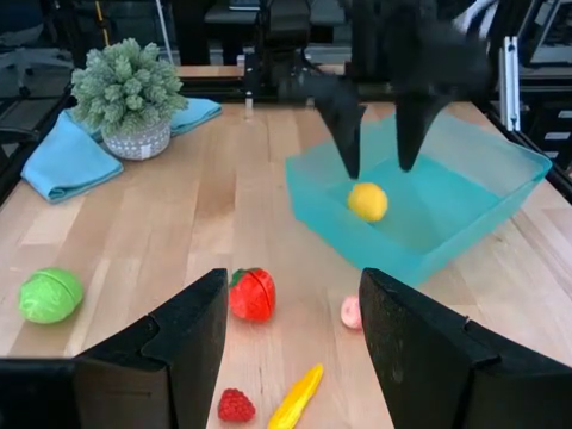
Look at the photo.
Starting at the green fruit located at [51, 291] in the picture, which horizontal direction leads away from the yellow lemon located at [367, 198], right or left?
=> Left.
If a marble started at the green fruit located at [51, 291] and rolled straight toward the left edge of the photo, would it cross the photo's centre line?
=> No.
